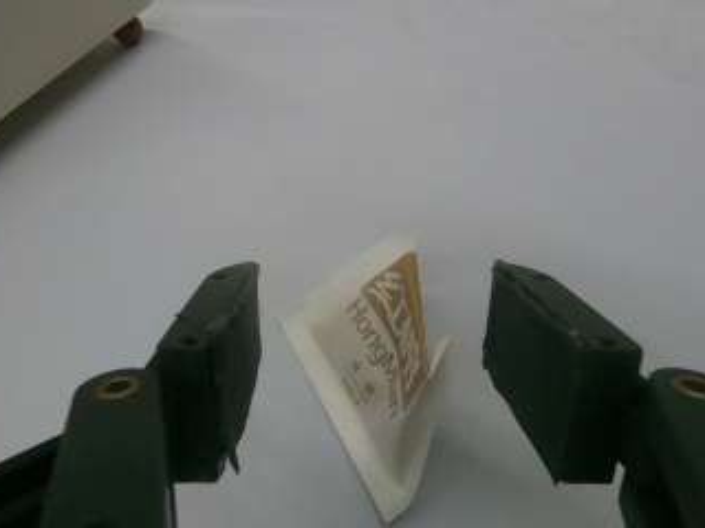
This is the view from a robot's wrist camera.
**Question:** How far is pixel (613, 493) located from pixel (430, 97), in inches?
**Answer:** approx 6.6 in

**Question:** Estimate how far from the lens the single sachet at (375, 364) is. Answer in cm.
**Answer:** Looks like 13.0 cm.

